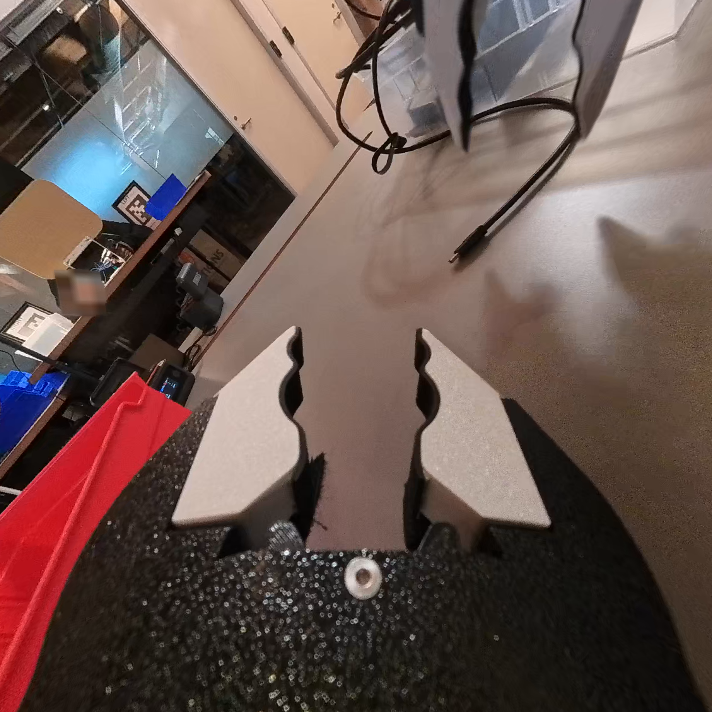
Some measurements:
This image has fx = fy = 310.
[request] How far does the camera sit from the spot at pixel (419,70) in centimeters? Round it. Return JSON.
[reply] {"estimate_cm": 33}
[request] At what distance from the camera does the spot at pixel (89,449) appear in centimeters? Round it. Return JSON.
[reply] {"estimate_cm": 25}
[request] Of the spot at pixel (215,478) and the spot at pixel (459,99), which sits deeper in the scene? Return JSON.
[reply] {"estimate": "spot at pixel (459,99)"}
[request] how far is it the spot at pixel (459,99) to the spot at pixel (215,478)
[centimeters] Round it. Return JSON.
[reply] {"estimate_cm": 22}
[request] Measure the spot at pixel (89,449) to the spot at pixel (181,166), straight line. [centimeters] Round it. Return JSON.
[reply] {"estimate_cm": 403}
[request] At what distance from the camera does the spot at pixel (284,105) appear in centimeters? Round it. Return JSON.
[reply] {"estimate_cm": 375}
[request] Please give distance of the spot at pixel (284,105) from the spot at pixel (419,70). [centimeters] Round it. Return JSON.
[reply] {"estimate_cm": 442}
